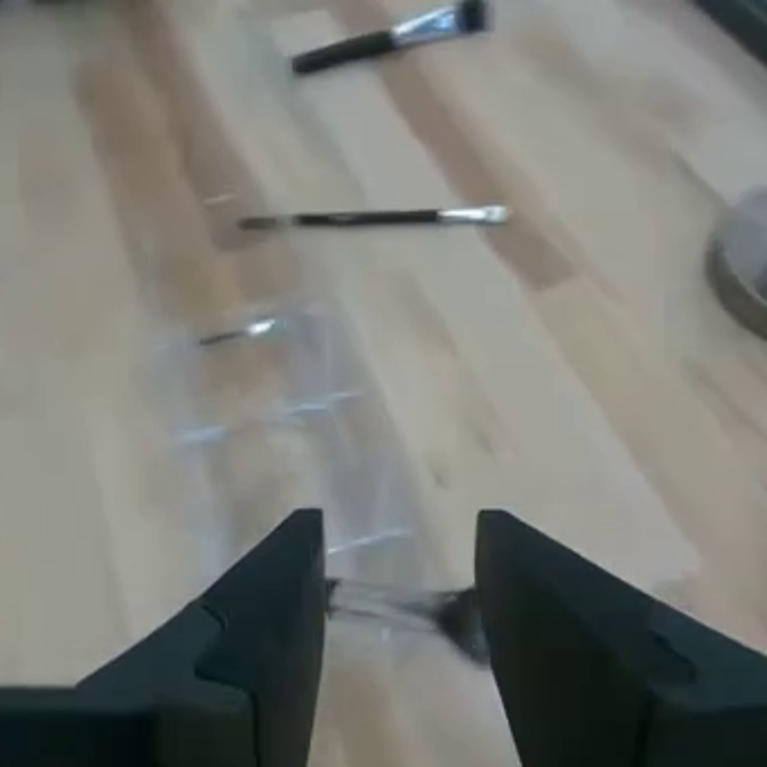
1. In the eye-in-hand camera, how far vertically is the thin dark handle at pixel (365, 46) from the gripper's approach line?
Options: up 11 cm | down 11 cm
up 11 cm
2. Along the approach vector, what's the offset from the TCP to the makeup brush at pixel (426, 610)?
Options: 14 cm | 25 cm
14 cm
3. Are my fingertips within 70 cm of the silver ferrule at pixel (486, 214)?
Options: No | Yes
Yes
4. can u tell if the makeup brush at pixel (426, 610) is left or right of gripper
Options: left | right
right
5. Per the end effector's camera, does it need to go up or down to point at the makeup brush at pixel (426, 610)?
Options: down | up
down
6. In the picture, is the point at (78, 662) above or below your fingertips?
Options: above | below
below
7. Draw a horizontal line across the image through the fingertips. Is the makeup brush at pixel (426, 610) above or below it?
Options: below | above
below
